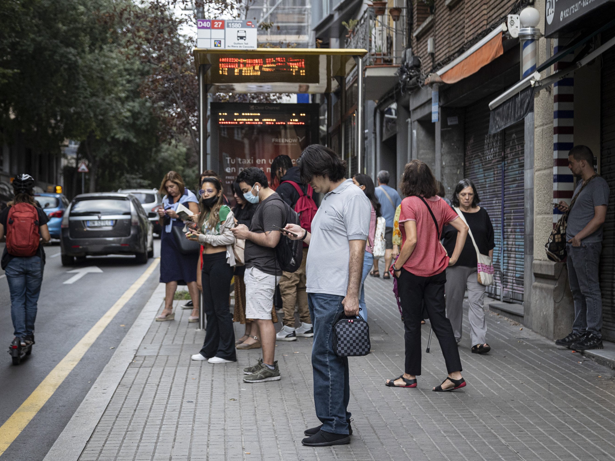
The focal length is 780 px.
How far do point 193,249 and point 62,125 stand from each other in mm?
27613

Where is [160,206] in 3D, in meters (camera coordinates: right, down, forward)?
(-1.74, -0.29, 9.27)

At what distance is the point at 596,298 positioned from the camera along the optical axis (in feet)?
24.6

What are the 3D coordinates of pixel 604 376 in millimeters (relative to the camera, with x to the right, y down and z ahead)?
(2489, 1226, 6503)

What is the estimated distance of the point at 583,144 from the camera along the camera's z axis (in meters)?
8.15

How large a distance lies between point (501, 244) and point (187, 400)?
700 centimetres

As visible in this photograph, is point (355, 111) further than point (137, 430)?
Yes

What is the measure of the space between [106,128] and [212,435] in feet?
99.5

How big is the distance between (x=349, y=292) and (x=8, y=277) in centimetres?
431

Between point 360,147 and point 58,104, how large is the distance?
2337 cm

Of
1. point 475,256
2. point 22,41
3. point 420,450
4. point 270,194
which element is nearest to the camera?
point 420,450

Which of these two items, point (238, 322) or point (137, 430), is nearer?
point (137, 430)

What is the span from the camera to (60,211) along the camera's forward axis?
2380 cm

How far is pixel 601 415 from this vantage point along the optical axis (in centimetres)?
529

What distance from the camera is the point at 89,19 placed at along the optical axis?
2872 cm

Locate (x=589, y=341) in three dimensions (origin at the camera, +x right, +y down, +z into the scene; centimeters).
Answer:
(270, 106, 742)

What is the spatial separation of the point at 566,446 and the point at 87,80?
28.2 meters

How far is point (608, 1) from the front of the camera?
674 cm

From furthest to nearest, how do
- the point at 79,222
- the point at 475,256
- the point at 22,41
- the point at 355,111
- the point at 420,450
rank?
the point at 22,41 → the point at 79,222 → the point at 355,111 → the point at 475,256 → the point at 420,450

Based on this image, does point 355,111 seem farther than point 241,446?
Yes

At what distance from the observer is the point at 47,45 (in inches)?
1074

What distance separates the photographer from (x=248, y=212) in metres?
7.22

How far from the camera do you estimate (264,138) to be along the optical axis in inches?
436
